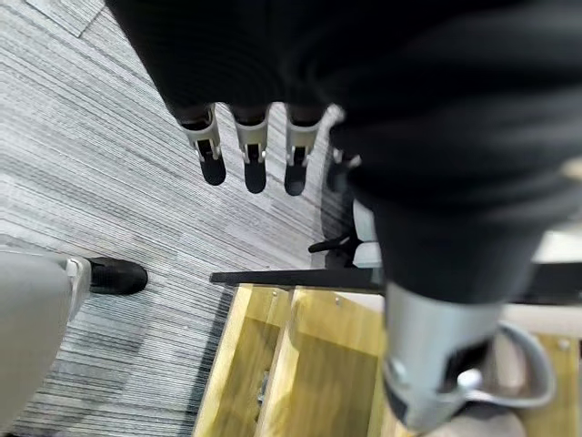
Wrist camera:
A string stretched from the spot at x=351, y=204 to the spot at x=103, y=295 would measure 28 inches.
From the lens, the spot at x=88, y=381 is about 20 inches away.
The nearer to the camera, of the spot at x=168, y=255 and the spot at x=351, y=204, is the spot at x=168, y=255.
In this image, the depth of the spot at x=58, y=364 is roughly 19 inches.
The vector from the spot at x=58, y=364 to the spot at x=88, y=381 has a length of 2 inches.
The distance from the camera to the spot at x=9, y=105 is 18 inches.
Straight-line distance, the spot at x=168, y=255 to the spot at x=9, y=105: 14 inches.
The distance between the lens and the spot at x=155, y=142 is 24 inches.
